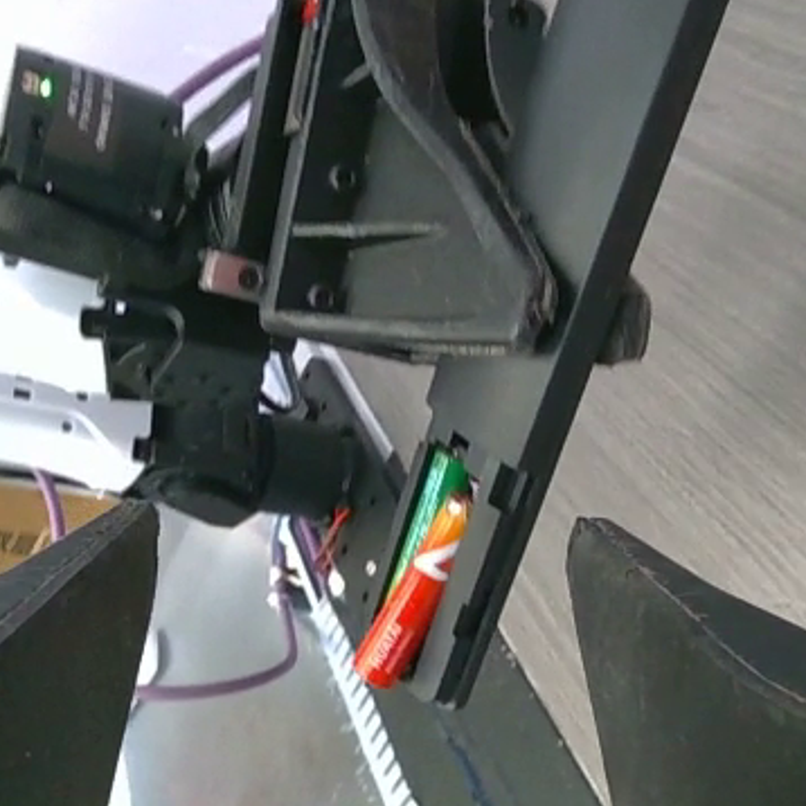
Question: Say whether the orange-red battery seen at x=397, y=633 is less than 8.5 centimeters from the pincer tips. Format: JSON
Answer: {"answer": true}

